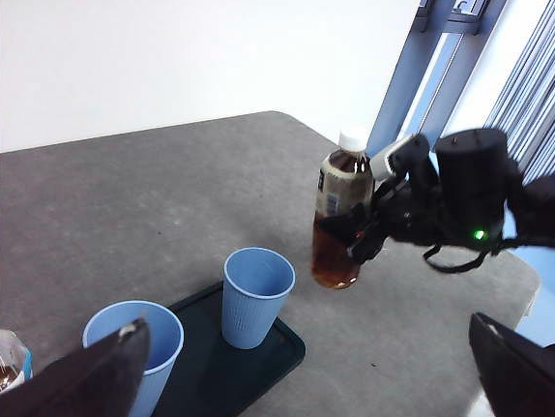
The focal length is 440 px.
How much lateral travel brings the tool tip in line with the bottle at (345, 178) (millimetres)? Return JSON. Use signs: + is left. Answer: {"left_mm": -38}
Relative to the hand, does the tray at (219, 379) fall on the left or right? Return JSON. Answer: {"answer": "left"}
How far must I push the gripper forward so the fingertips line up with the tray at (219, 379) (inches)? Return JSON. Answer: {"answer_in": 12.3}
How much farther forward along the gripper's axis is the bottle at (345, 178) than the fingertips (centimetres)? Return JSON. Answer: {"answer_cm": 37.0}
